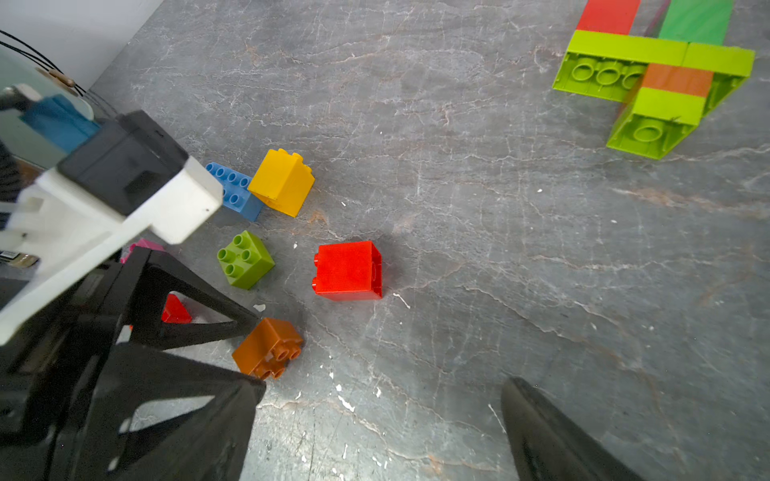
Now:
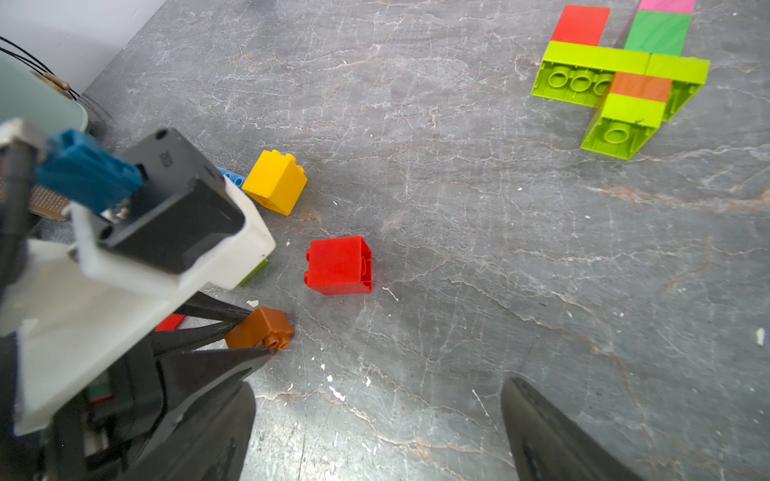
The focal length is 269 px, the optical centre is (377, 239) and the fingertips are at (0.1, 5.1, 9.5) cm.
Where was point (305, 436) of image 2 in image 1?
[313, 447]
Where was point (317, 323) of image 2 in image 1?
[325, 329]
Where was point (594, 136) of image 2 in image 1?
[622, 134]
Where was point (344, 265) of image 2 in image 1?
[354, 270]
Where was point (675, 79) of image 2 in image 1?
[716, 71]
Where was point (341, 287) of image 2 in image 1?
[350, 292]
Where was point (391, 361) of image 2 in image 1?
[402, 371]
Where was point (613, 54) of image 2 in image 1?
[646, 44]
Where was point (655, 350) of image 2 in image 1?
[689, 368]
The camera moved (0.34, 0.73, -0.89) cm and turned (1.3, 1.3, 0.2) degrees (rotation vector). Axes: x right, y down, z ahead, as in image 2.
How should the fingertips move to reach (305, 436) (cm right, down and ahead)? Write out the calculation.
Same point in image 1: (313, 447)
Lens distortion: small
Without the rotation = (313, 447) rotated by (-1.3, -1.3, -0.2) degrees = (306, 458)
Parallax in y = 458 − 436 = 22 px
Pixels from centre = 458 − 239 = 219 px
Depth = (focal length × move down − pixels from centre × move ahead) ÷ parallax = (269 × 0.73 − 219 × (-0.89)) ÷ 22 = (196.37 − (-194.91)) ÷ 22 = 391.28 ÷ 22 = 17.8 cm
Right of the camera ≈ -4.8 cm
Down from the camera ≈ 12.2 cm
From the fingertips = (right, down, depth) − fingertips = (-4.8, 12.2, 17.8) − (0.1, 5.1, 9.5) = (-4.9, 7.1, 8.3) cm
Would the fingertips close on that exact spot? no
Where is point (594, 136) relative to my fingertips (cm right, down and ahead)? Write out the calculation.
Same point in image 1: (622, 134)
Lens distortion: small
Without the rotation = (622, 134) rotated by (-1.3, -1.3, -0.2) degrees = (609, 142)
Parallax in x = 609 − 594 = 15 px
Pixels from centre = 609 − 377 = 232 px
Depth = (focal length × move right − pixels from centre × move ahead) ÷ parallax = (269 × 0.34 − 232 × (-0.89)) ÷ 15 = (91.46 − (-206.48)) ÷ 15 = 297.94 ÷ 15 = 19.9 cm
Right of the camera ≈ 16.1 cm
Down from the camera ≈ -7.1 cm
From the fingertips = (right, down, depth) − fingertips = (16.1, -7.1, 19.9) − (0.1, 5.1, 9.5) = (16.0, -12.2, 10.4) cm
Would the fingertips close on that exact spot? no
